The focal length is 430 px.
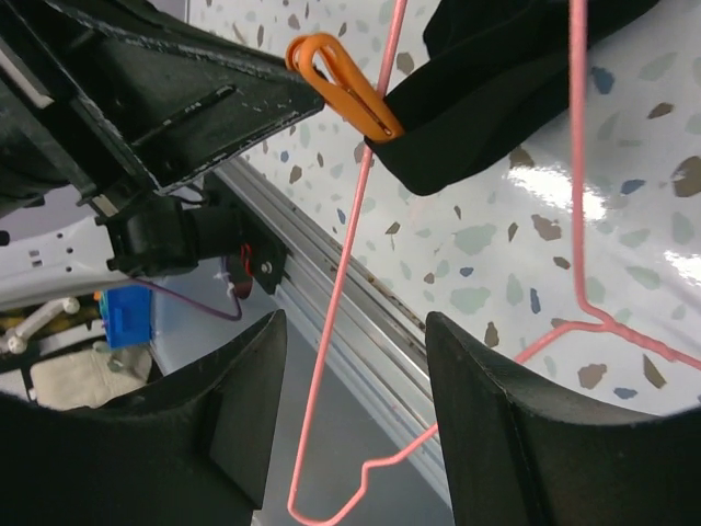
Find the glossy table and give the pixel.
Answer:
(570, 209)

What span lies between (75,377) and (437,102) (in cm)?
256.9

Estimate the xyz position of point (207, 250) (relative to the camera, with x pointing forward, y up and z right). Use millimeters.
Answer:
(496, 22, -175)

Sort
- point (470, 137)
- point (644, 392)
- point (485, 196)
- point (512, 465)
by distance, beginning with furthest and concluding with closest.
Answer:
point (485, 196) → point (644, 392) → point (470, 137) → point (512, 465)

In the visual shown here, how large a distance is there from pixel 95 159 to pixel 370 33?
238 mm

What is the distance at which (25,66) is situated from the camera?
14.8 centimetres

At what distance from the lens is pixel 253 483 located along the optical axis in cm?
10.2

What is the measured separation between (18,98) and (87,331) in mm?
2558

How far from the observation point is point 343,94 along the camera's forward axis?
15.9cm

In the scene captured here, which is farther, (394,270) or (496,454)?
(394,270)

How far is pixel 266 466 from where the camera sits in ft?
0.385

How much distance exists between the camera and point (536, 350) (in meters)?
0.270

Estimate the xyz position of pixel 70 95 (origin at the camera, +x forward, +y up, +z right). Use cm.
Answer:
(16.0, 6.5, -10.9)

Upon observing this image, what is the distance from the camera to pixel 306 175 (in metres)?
0.427

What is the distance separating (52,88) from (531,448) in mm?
188

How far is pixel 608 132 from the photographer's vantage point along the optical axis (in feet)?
0.728

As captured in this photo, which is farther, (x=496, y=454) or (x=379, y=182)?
(x=379, y=182)

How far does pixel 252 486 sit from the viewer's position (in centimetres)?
10.1
